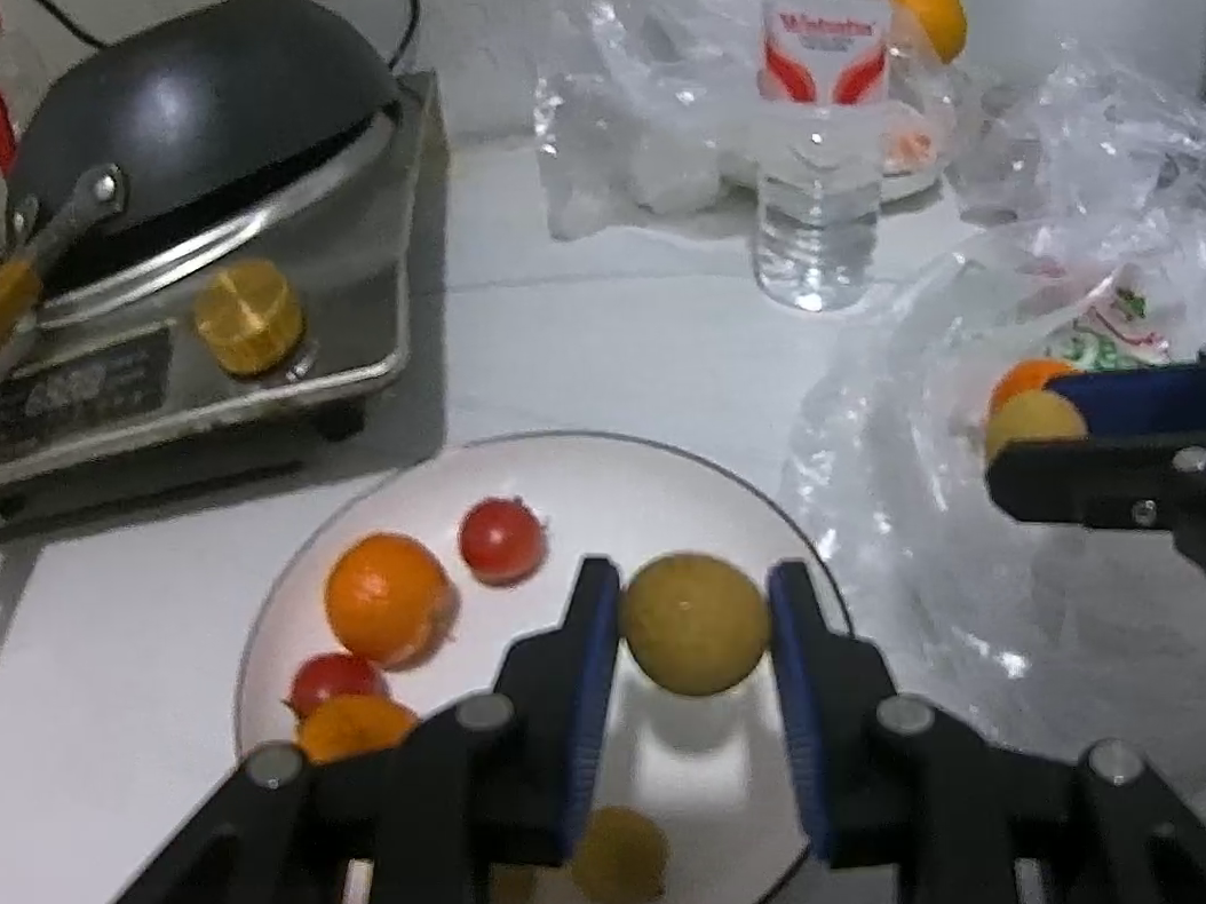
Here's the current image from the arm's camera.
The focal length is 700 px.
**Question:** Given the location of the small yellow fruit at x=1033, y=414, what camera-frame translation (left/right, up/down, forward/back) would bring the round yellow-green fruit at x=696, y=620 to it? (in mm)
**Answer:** right: 75 millimetres; up: 32 millimetres; forward: 36 millimetres

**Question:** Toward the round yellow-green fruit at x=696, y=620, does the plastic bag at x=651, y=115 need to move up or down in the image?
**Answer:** down

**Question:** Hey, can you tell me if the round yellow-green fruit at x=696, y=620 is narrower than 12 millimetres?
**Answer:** nope

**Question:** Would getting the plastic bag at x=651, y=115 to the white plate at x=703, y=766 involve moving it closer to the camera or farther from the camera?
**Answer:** closer

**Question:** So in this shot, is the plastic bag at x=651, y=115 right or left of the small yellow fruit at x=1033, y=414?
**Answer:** left

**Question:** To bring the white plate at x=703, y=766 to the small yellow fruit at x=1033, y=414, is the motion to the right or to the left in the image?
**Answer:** right

